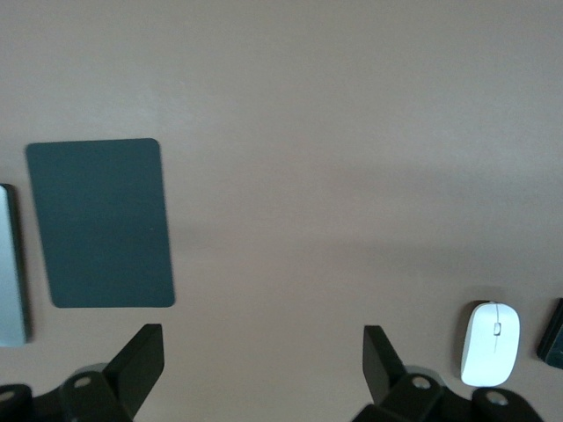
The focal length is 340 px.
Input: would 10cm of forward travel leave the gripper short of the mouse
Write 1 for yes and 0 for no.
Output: 1
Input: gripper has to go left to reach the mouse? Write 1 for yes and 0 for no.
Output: 0
